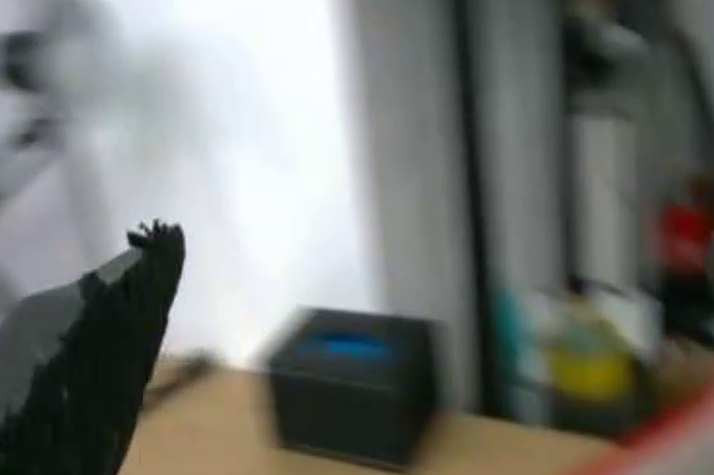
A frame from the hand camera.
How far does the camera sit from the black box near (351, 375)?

Approx. 738mm

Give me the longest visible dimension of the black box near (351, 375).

Approx. 205mm

